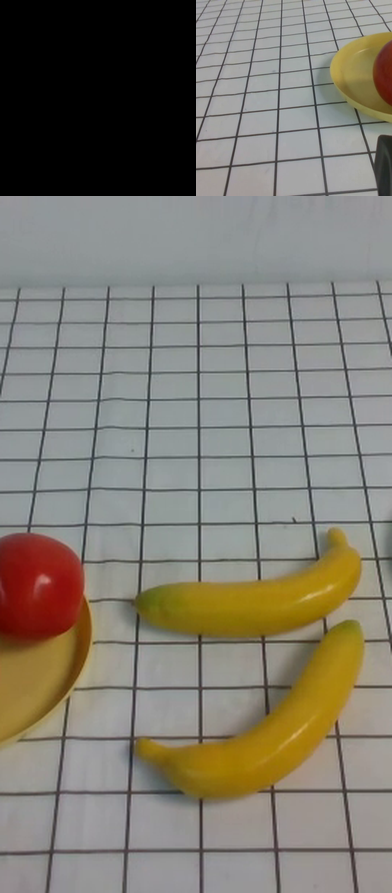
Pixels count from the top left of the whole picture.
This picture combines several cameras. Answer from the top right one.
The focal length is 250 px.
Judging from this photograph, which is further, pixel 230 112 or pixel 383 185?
pixel 230 112

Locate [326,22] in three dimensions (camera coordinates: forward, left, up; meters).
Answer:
(0.480, -0.063, 0.147)

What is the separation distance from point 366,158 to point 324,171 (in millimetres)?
44

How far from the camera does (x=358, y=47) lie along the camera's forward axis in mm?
376

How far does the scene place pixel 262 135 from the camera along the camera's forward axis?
0.286 m

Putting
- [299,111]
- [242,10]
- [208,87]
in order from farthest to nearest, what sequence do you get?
1. [242,10]
2. [208,87]
3. [299,111]

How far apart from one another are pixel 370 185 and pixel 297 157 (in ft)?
0.249

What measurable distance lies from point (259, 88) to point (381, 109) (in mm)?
167

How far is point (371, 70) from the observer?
1.125 feet

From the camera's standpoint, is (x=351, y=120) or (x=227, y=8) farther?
(x=227, y=8)

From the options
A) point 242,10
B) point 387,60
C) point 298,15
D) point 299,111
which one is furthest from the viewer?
point 242,10

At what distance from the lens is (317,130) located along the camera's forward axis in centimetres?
28.0

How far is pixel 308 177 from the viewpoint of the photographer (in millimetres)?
238

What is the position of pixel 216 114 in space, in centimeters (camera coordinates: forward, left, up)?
(32.6, 10.1, -2.1)

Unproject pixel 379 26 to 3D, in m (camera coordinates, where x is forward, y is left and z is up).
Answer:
(0.440, -0.152, 0.128)

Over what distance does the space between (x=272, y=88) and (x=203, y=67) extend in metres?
0.143

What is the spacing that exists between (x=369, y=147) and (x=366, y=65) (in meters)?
0.143

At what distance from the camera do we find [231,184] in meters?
0.245

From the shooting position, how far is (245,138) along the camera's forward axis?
11.28 inches

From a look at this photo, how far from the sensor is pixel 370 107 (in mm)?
291

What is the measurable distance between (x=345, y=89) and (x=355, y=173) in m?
0.121

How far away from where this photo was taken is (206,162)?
0.884ft

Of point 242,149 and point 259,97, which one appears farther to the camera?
point 259,97
